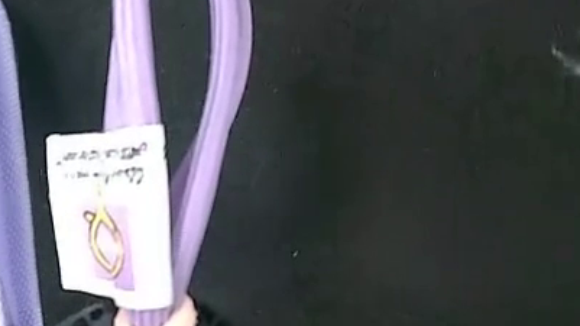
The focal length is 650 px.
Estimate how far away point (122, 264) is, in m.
0.118
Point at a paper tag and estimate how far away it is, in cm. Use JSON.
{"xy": [109, 177], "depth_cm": 11.6}
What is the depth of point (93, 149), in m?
0.118
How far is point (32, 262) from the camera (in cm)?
22.7
